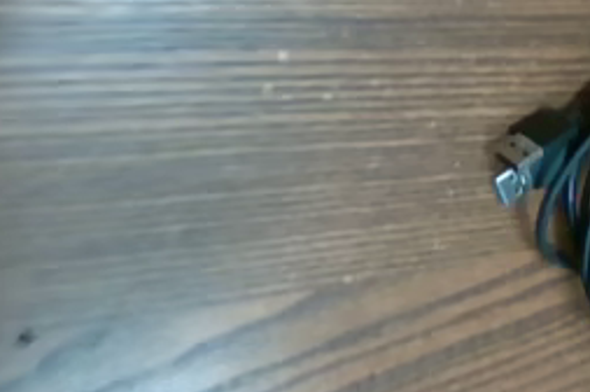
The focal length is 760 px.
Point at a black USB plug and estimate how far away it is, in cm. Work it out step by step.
Pixel: (535, 145)
Edges: (495, 188), (567, 115)
Size in the image = sqrt((567 - 495)**2 + (188 - 115)**2) = 103 px
True size ~ 3.7 cm
Depth = focal length * true size / size in the image = 760 * 3.7 / 103 = 27.3 cm
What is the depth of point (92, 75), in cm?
21.1
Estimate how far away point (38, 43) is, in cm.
20.2
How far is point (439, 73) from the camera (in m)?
0.26
